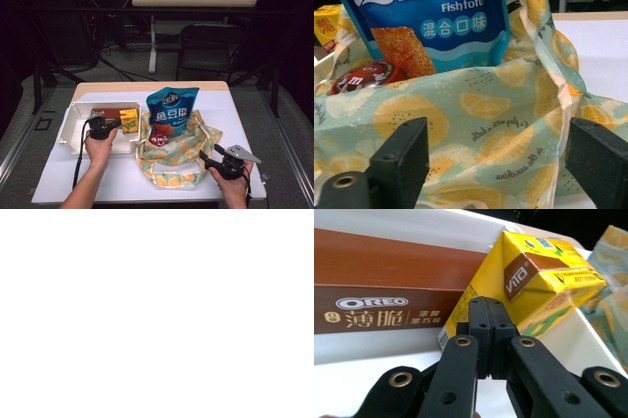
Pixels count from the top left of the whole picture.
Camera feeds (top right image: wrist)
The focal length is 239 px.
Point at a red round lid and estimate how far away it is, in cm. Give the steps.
Position in the image: (362, 78)
Endpoints: (334, 82), (399, 68)
Size in pixels = √((399 − 334)² + (82 − 68)²) = 66 px
Real size ≈ 6.3 cm
Distance from the camera = focal length × real size ÷ size in pixels = 239 × 6.3 ÷ 66 = 22.8 cm
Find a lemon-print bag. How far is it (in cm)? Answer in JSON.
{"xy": [491, 145], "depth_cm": 16.7}
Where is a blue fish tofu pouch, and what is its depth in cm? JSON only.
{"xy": [431, 24], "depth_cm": 20.7}
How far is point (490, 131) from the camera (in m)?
0.166
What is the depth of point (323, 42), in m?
0.314
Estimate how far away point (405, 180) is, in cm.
7.4
